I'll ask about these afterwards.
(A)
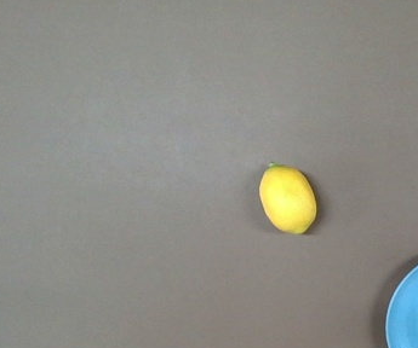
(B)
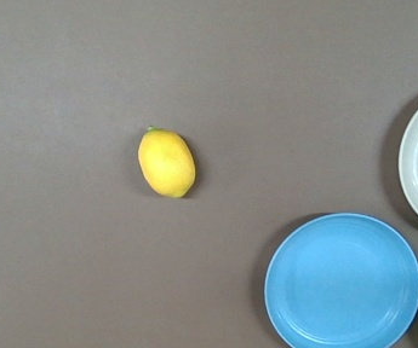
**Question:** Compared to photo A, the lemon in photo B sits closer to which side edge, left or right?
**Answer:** left

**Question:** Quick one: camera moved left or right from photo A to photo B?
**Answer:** right

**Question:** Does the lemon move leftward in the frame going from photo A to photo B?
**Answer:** yes

